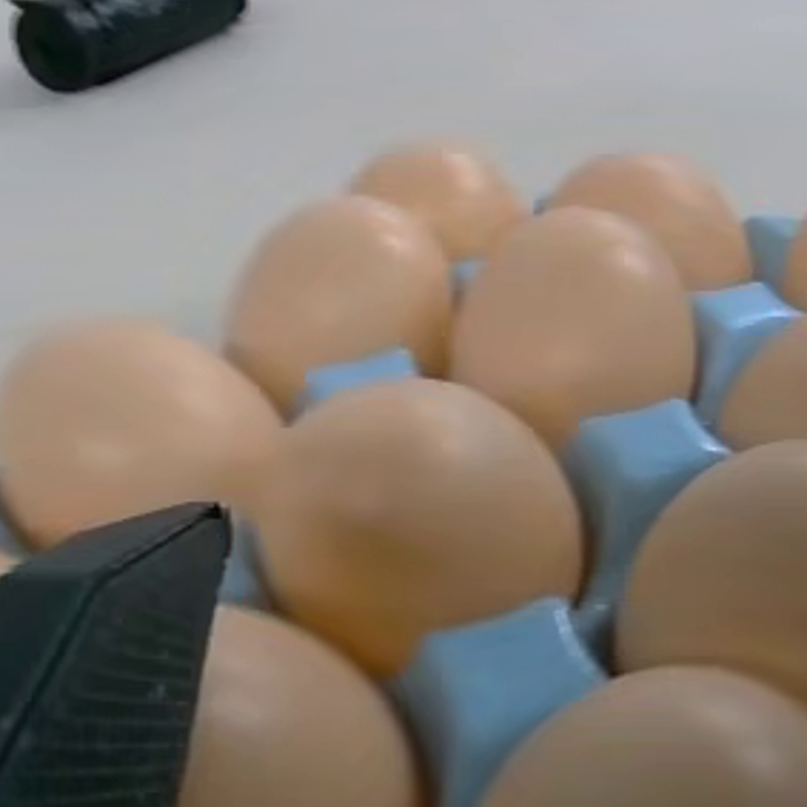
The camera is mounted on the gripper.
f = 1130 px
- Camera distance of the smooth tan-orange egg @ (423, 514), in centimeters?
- Roughly 13.8 centimeters from the viewpoint.
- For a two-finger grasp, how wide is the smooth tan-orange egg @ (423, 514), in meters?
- 0.040 meters
